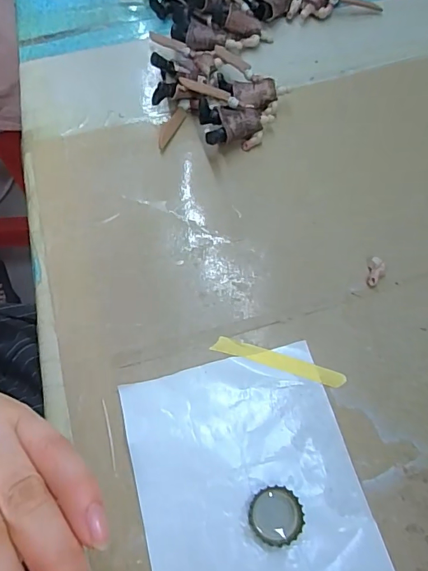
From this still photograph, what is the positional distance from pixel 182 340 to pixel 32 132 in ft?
0.73

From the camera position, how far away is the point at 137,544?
0.757ft

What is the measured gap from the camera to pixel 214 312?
0.937 feet

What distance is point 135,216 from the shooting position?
1.044ft

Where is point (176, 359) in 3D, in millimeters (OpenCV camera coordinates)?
(-24, 47, 272)

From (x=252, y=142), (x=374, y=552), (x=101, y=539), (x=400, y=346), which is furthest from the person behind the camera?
(x=252, y=142)

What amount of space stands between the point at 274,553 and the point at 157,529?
0.208 ft

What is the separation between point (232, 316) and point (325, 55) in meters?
0.27

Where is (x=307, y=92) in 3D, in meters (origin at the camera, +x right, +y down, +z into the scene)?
(0.079, -0.163, 0.367)

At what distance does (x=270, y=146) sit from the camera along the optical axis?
1.132ft

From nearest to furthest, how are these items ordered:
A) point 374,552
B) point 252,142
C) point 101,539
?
point 101,539
point 374,552
point 252,142

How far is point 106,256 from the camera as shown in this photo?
0.31 meters

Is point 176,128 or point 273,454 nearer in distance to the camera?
point 273,454

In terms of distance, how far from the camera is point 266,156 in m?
0.34

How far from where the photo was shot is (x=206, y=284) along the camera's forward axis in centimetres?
29.4

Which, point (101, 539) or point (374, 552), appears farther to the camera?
point (374, 552)

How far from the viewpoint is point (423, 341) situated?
274 millimetres

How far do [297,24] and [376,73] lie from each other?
9.3cm

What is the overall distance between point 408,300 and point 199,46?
0.28m

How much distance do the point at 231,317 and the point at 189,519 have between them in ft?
0.39

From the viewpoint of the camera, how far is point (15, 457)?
0.493ft

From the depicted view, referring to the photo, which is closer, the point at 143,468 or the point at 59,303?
the point at 143,468

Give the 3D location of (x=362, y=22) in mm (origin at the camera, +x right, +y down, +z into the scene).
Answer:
(138, -245, 403)
